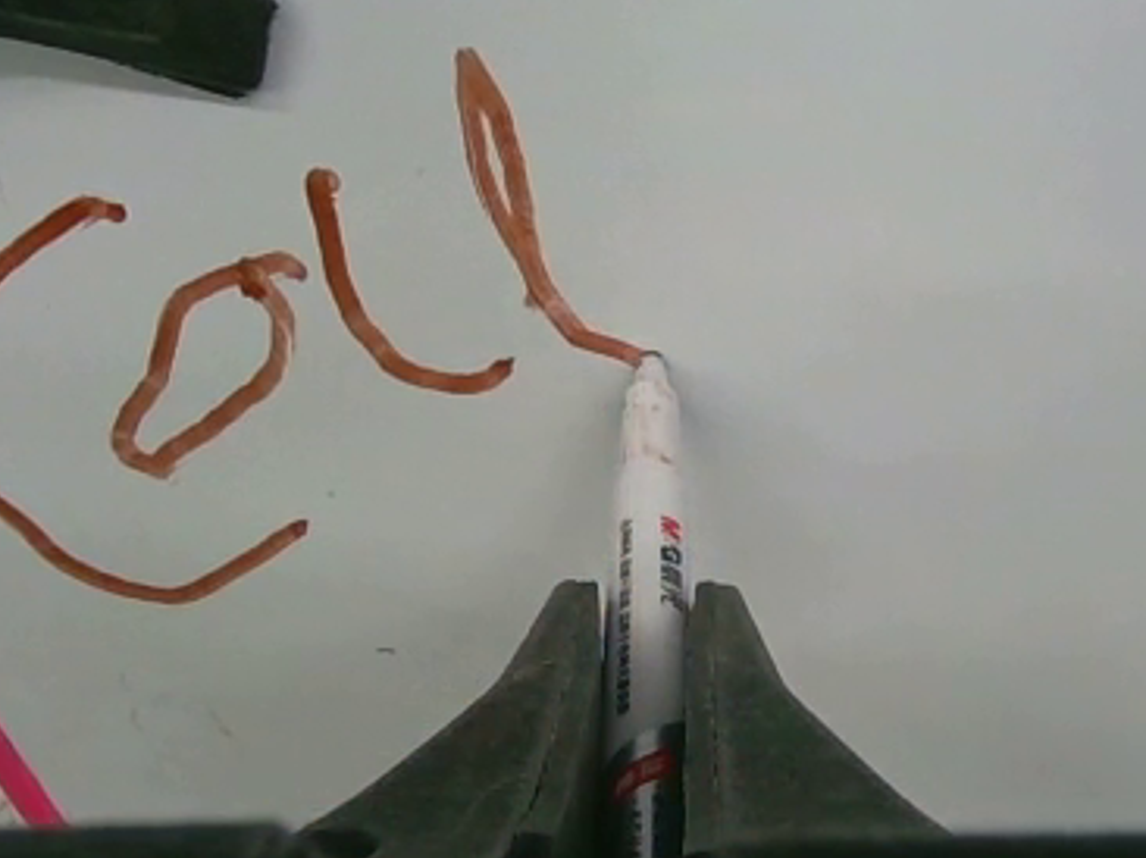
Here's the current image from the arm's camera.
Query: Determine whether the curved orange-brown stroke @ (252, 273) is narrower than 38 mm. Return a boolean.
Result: true
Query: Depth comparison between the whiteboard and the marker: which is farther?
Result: whiteboard
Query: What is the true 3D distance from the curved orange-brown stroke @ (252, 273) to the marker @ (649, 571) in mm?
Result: 75
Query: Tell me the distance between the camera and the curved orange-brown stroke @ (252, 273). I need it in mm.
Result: 171
